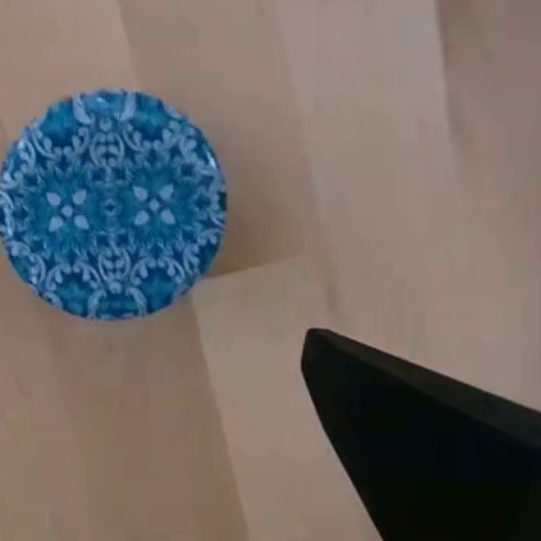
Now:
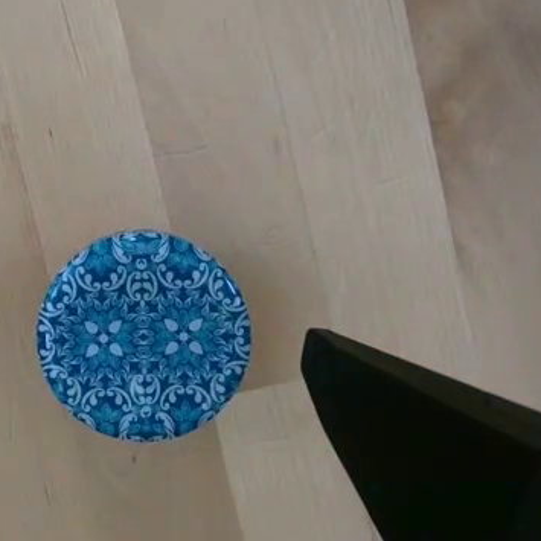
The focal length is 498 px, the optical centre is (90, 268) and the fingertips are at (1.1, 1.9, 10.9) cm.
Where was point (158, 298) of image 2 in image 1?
[125, 162]
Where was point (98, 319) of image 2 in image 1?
[60, 189]
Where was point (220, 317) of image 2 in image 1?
[193, 182]
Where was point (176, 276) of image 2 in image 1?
[144, 137]
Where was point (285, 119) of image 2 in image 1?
out of view
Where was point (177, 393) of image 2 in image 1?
[148, 267]
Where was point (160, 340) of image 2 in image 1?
[129, 210]
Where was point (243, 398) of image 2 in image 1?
[218, 281]
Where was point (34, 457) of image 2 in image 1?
[7, 350]
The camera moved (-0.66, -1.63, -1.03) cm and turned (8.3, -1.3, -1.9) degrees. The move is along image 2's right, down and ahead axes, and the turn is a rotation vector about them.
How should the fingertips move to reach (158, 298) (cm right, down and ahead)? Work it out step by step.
Match in image 1: (125, 162)
Lens distortion: small
Without the rotation = (125, 162) rotated by (-8.3, 1.3, 1.9) degrees = (138, 237)
Disparity in y = 237 - 298 = -61 px
Pixels from centre = 237 - 268 = -31 px
Depth = (focal length × move down - pixels from centre × move ahead) / disparity = (498 × (-1.63) - (-31) × (-1.03)) / (-61) = (-811.74 - 31.93) / (-61) = -843.67 / (-61) = 13.8 cm
Right of the camera = (x - centre x) × depth / focal length = (158 - 90) × 13.8 / 498 = 1.9 cm
Down from the camera = (y - centre y) × depth / focal length = (298 - 268) × 13.8 / 498 = 0.8 cm
From the fingertips = (right, down, depth) - fingertips = (1.9, 0.8, 13.8) - (1.1, 1.9, 10.9) = (0.8, -1.1, 2.9) cm
Would the fingertips close on that exact spot? no
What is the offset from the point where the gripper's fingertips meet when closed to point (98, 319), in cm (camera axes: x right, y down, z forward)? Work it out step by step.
Match in image 1: (60, 189)
Lens distortion: small
Without the rotation = (60, 189) rotated by (-8.3, 1.3, 1.9) degrees = (73, 261)
Disparity in y = 261 - 319 = -58 px
Pixels from centre = 261 - 268 = -7 px
Depth = (focal length × move down - pixels from centre × move ahead) / disparity = (498 × (-1.63) - (-7) × (-1.03)) / (-58) = (-811.74 - 7.21) / (-58) = -818.95 / (-58) = 14.1 cm
Right of the camera = (x - centre x) × depth / focal length = (98 - 90) × 14.1 / 498 = 0.2 cm
Down from the camera = (y - centre y) × depth / focal length = (319 - 268) × 14.1 / 498 = 1.4 cm
From the fingertips = (right, down, depth) - fingertips = (0.2, 1.4, 14.1) - (1.1, 1.9, 10.9) = (-0.9, -0.5, 3.2) cm
Would the fingertips close on that exact spot? no
